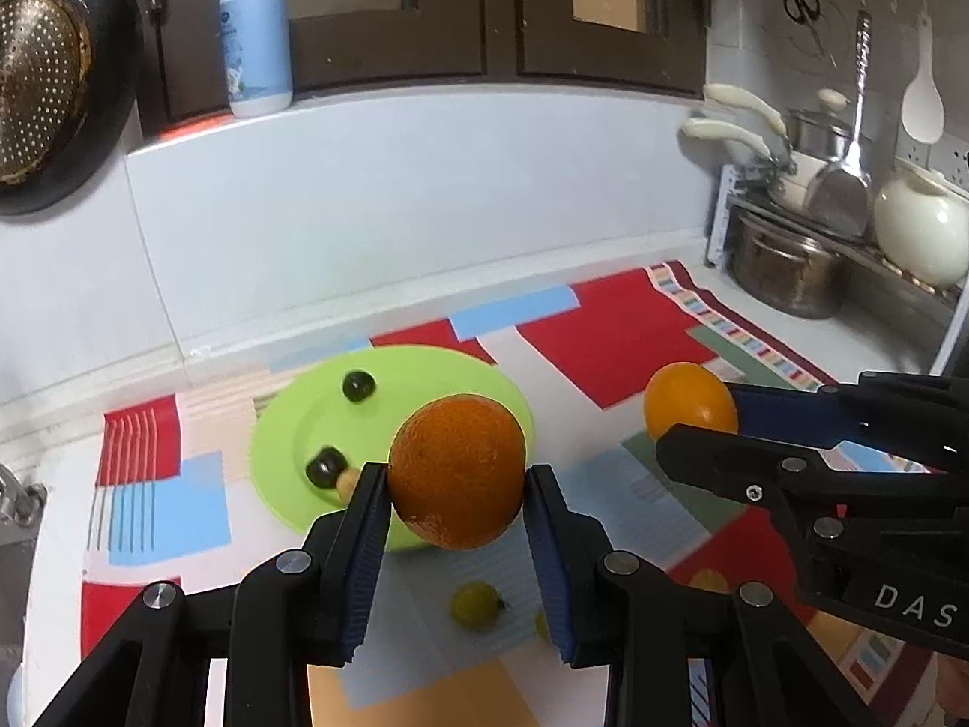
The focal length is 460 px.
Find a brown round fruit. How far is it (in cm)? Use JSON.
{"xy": [455, 471], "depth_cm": 10.1}
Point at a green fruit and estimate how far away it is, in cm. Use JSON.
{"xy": [476, 606], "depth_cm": 22.3}
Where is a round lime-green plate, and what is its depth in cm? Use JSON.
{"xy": [309, 417], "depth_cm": 36.9}
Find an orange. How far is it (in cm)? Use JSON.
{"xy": [684, 393], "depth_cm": 13.7}
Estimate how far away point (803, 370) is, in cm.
40.9
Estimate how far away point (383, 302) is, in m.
0.46
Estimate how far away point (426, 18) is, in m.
0.38
